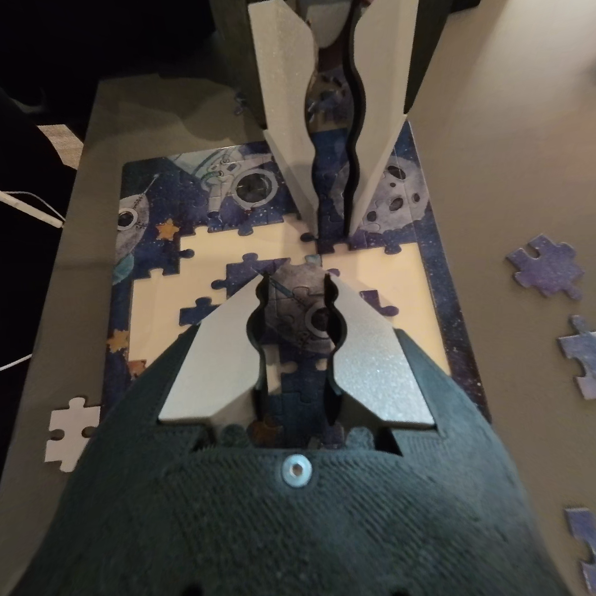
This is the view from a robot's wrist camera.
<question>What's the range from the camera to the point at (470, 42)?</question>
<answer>Depth: 19.4 cm.</answer>
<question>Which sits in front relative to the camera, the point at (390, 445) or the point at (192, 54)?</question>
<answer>The point at (390, 445) sits closer.</answer>
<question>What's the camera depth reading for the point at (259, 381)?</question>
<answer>Its depth is about 7.2 cm.</answer>
